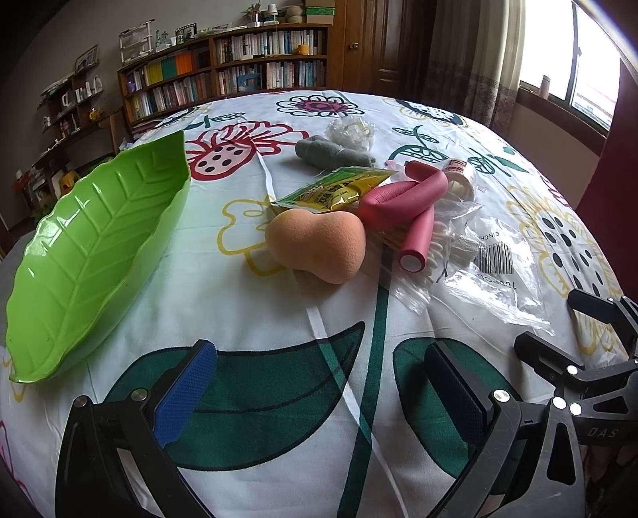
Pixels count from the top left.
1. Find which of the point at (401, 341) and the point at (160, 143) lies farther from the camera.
The point at (160, 143)
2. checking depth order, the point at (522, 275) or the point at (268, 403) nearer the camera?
The point at (268, 403)
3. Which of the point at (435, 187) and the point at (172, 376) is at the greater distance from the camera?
The point at (435, 187)
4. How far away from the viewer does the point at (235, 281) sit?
0.135 metres
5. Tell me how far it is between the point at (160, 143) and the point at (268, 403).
0.251 metres
